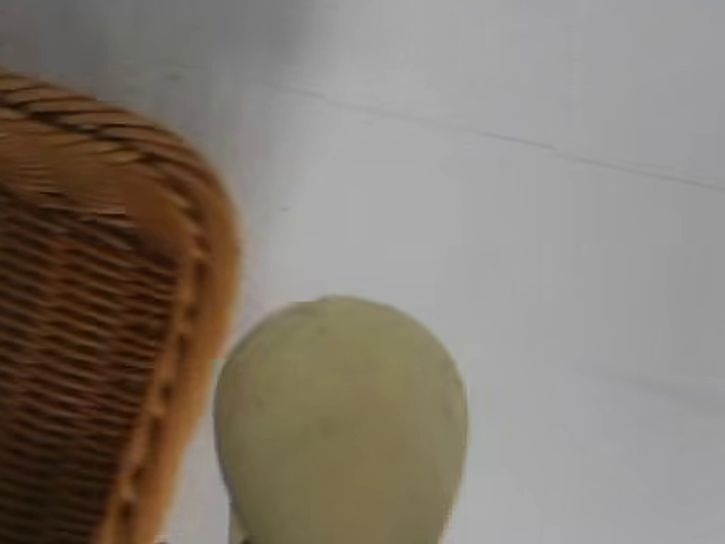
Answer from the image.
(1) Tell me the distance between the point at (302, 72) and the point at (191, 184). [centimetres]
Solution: About 9.1 centimetres.
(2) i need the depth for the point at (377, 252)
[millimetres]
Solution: About 305 millimetres.
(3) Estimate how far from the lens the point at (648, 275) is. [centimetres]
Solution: About 30.3 centimetres.
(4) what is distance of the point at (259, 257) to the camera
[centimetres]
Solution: About 30.5 centimetres.
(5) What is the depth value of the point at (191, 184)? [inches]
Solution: About 9.2 inches.
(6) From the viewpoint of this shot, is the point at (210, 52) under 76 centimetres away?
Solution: Yes.
